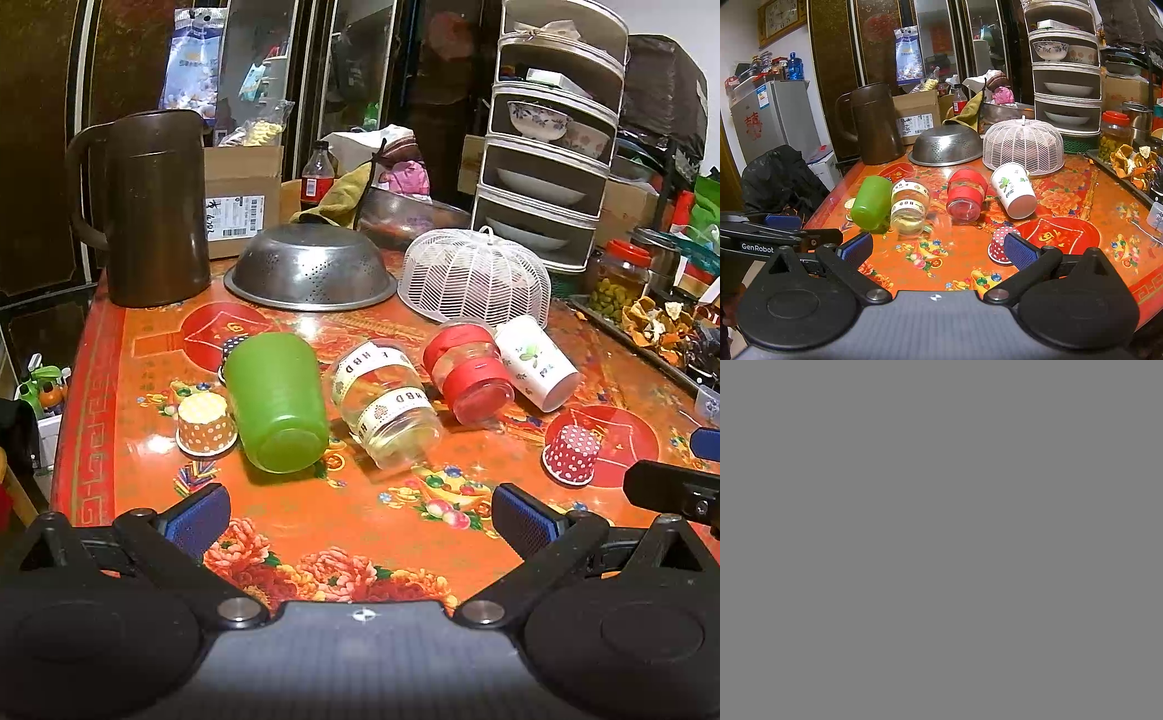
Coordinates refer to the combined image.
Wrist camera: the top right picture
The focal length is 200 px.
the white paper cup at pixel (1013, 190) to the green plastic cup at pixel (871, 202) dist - 23 cm.
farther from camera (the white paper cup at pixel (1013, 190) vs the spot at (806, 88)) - The spot at (806, 88).
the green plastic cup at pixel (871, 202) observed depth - 33 cm.
